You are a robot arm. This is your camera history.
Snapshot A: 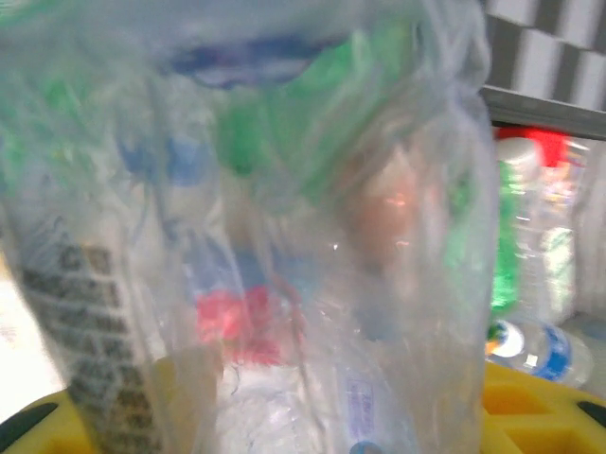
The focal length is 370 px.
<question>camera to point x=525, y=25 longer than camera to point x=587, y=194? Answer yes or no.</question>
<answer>no</answer>
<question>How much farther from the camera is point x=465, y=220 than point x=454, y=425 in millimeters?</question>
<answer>approximately 182 mm</answer>
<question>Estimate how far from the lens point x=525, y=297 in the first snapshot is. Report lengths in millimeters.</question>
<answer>approximately 310 mm</answer>
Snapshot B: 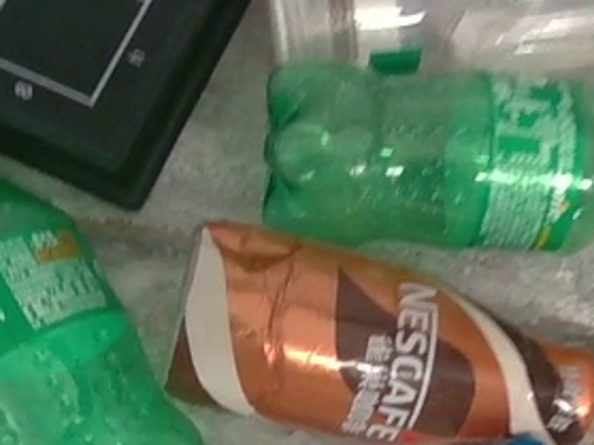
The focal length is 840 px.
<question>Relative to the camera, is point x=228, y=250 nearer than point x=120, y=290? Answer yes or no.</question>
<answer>yes</answer>
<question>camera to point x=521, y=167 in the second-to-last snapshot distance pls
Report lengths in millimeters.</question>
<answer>approximately 262 mm</answer>
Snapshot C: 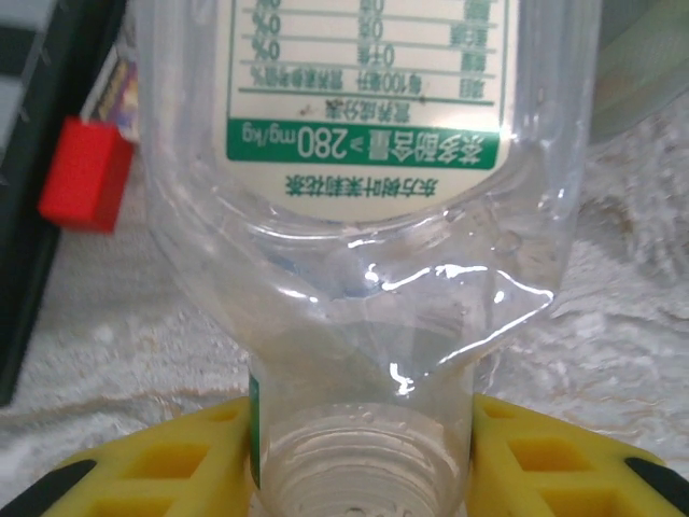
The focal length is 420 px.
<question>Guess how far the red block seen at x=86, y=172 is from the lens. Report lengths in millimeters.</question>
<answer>approximately 240 mm</answer>
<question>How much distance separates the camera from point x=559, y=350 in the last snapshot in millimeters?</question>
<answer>approximately 274 mm</answer>
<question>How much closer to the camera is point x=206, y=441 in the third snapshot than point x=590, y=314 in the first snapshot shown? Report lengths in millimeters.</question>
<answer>427 mm</answer>
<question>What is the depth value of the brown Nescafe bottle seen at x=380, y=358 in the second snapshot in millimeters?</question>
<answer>approximately 240 mm</answer>
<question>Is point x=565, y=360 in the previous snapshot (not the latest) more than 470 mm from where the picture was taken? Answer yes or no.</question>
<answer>no</answer>
